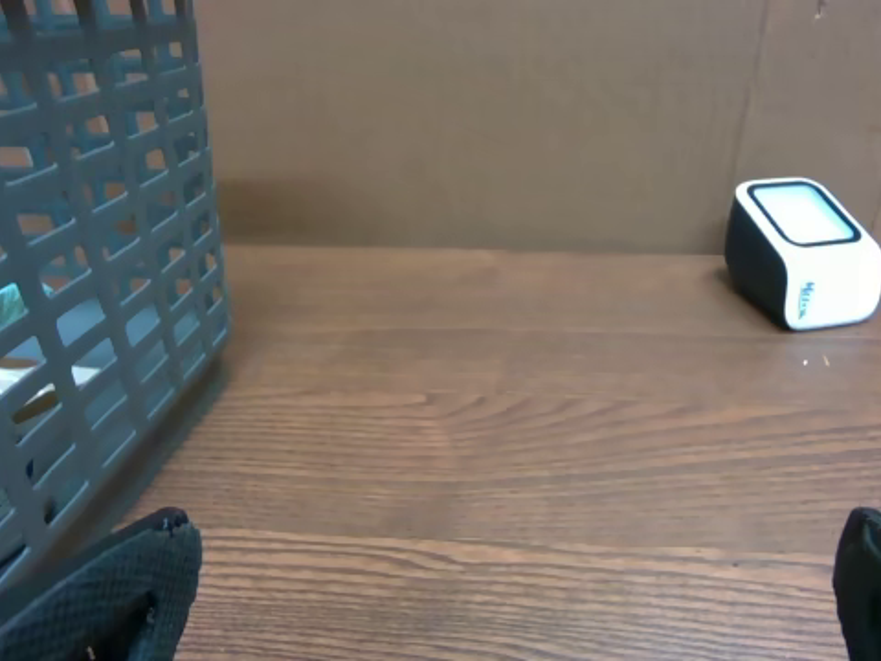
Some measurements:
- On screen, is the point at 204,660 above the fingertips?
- No.
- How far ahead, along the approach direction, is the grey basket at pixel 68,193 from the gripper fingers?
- The grey basket at pixel 68,193 is 6.5 inches ahead.
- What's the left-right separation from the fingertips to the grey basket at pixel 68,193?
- From here, 6.9 inches left.
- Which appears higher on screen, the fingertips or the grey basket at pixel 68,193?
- In the photo, the grey basket at pixel 68,193 appears higher than the fingertips.
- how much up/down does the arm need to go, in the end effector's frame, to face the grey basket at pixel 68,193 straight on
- I'd say 0.7 inches up.
